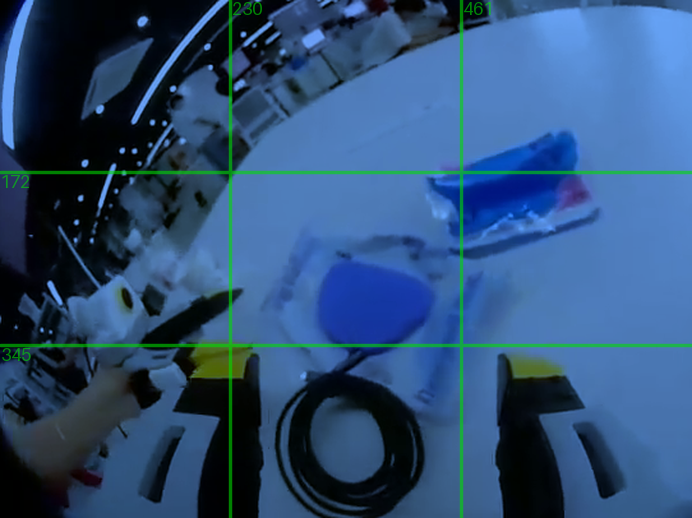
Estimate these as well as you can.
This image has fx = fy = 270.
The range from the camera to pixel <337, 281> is twenty-four centimetres.
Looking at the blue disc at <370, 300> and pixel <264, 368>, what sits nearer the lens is the blue disc at <370, 300>.
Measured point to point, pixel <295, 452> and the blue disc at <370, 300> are fourteen centimetres apart.
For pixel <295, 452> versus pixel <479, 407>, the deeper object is pixel <295, 452>.
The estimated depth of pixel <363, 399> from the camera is sixteen centimetres.
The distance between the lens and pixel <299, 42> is two hundred thirty-eight centimetres.
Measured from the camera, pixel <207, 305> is twenty-eight centimetres away.
